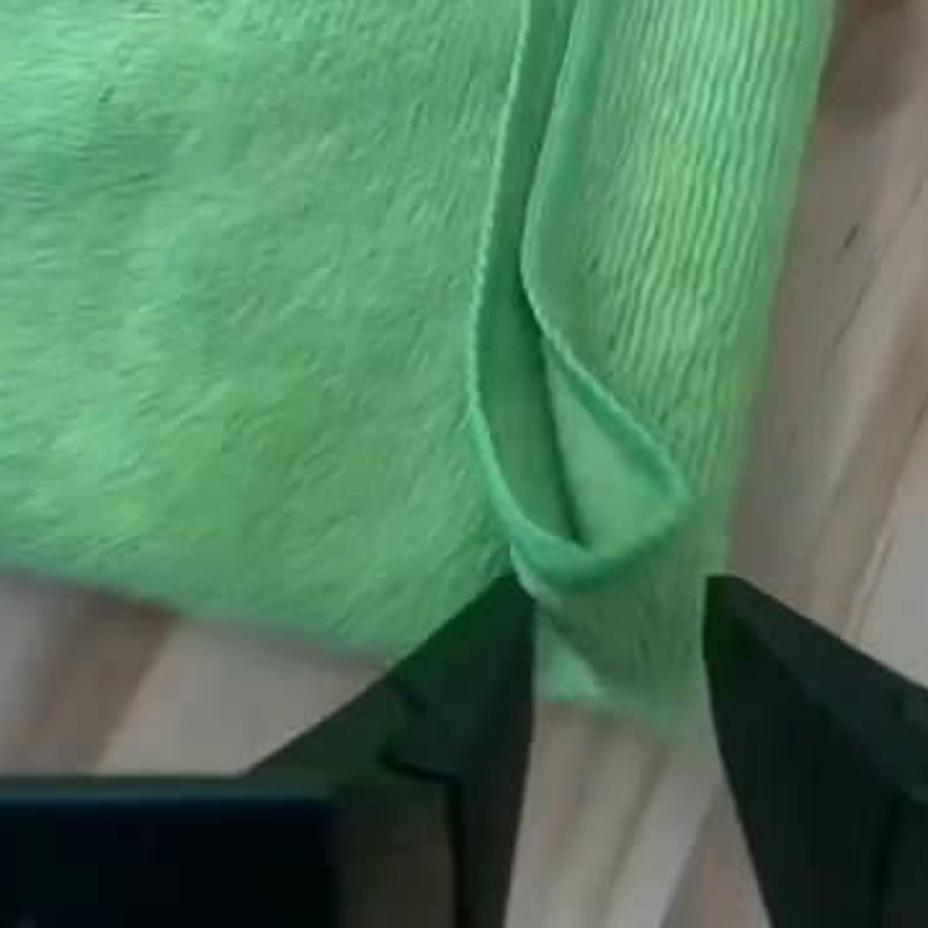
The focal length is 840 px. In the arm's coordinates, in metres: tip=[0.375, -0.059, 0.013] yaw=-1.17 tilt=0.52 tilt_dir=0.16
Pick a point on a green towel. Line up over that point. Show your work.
Green towel: pixel (251, 295)
Where the gripper would land: (622, 616)
Gap right in the image ≈ -0.054 m
Gap up in the image ≈ 0.049 m
Image right, in the arm's axes = (cos(yaw), sin(yaw)) = (cos(-1.17), sin(-1.17)) = (0.390, -0.921)
Image up, in the arm's axes = (-sin(yaw), cos(yaw)) = (0.921, 0.390)
Move = gap right * image right + gap up * image up = -0.054 * (0.390, -0.921) + 0.049 * (0.921, 0.390) = (0.024, 0.069) m
Target = tip + move = (0.375, -0.059) + (0.024, 0.069) = (0.399, 0.010) m
Distance to move = sqrt(0.024^2 + 0.069^2) = 0.073 m
Lined up before the move (within 0.02 m)? 0.073 >= 0.02, so no
